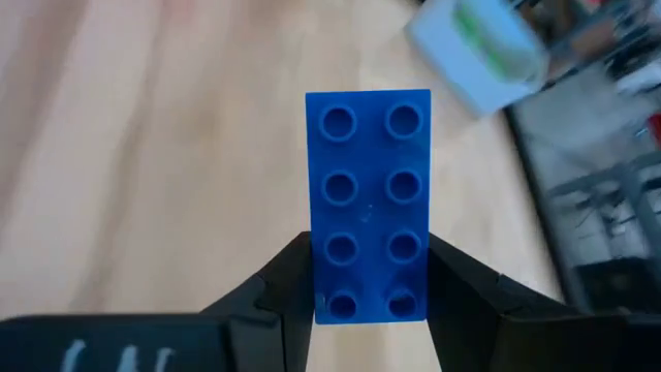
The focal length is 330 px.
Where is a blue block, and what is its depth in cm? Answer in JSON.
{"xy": [368, 125], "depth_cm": 8.3}
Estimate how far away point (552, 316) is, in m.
0.055
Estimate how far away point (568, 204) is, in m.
2.583
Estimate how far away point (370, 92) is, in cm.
8.0
